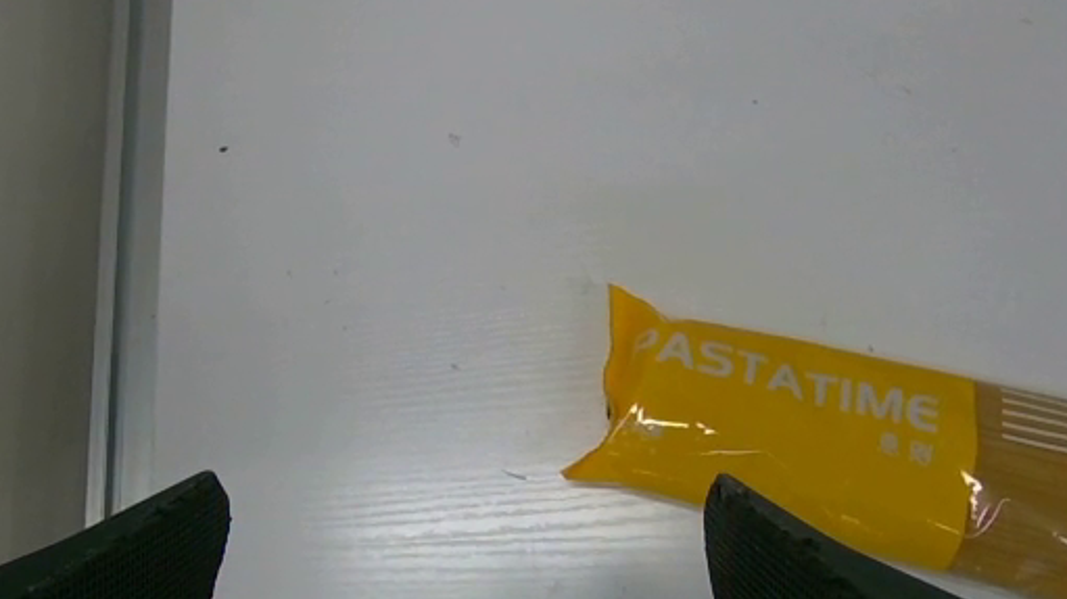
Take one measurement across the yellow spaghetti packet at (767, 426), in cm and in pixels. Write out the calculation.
Physical size ~ 14.7 cm
Endpoints: (603, 385), (972, 478)
Size in pixels = sqrt((972 - 603)**2 + (478 - 385)**2) = 381 px
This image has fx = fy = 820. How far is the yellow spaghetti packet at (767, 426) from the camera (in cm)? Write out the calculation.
Distance from the camera = focal length * physical size / size in pixels = 820 * 14.7 / 381 = 31.6 cm
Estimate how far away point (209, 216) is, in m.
0.41
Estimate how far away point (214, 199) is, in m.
0.41
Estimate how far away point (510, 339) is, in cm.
37.8
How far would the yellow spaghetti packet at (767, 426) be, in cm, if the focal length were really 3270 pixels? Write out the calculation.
Distance from the camera = focal length * physical size / size in pixels = 3270 * 14.7 / 381 = 126.2 cm
